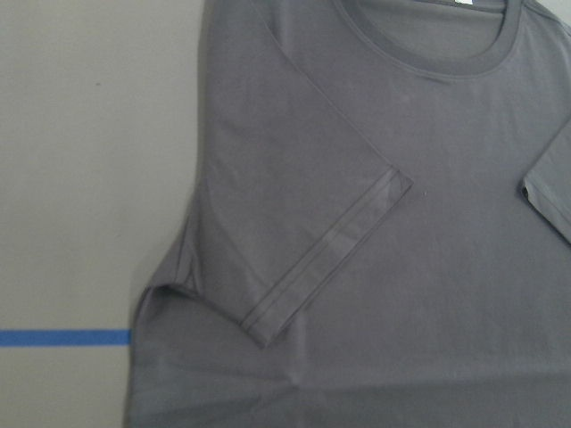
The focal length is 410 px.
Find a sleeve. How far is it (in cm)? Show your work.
Position in the image: (294, 187)
Opposite edges: (157, 272), (319, 89)
Size in the image = sqrt((319 - 157)^2 + (272 - 89)^2) = 244 px
True size ≈ 19.0 cm
Distance = focal length * true size / size in the image = 410 * 19.0 / 244 = 31.9 cm
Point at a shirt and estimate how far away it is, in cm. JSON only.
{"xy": [363, 272], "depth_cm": 30.5}
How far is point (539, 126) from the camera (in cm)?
38.1
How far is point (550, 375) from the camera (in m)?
0.318
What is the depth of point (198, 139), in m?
0.305
